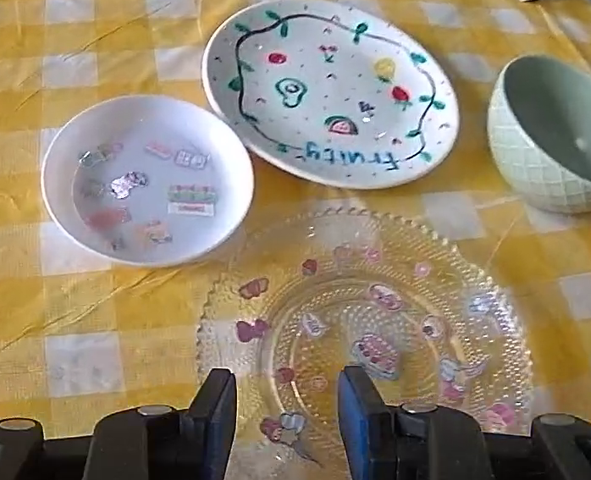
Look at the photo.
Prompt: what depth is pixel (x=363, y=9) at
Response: Its depth is about 42 cm.

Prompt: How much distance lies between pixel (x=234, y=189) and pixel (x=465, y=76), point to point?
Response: approx 19 cm

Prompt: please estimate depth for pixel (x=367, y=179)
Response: I'd estimate 32 cm.

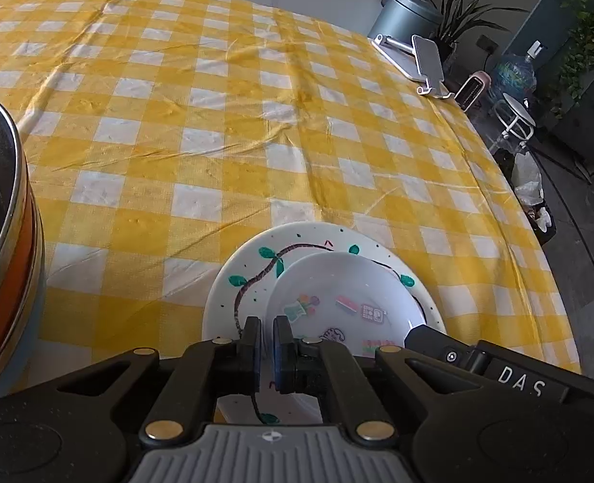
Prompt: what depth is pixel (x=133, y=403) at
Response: Its depth is about 7 cm.

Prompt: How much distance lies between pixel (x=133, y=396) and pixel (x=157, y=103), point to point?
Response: approx 25 cm

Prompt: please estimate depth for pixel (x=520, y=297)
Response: I'd estimate 30 cm.

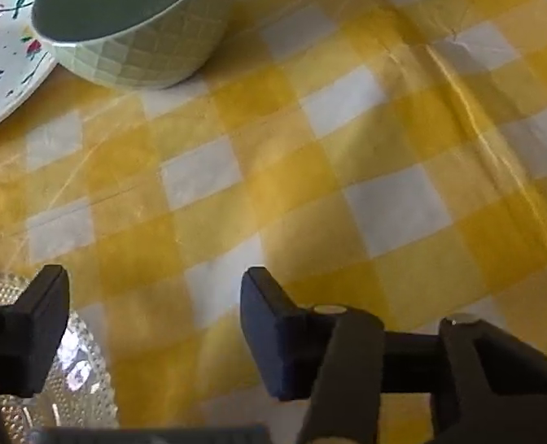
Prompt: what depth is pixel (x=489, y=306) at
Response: Its depth is about 18 cm.

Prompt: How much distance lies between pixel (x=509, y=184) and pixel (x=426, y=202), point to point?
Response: approx 3 cm

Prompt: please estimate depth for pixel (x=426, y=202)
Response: I'd estimate 21 cm.

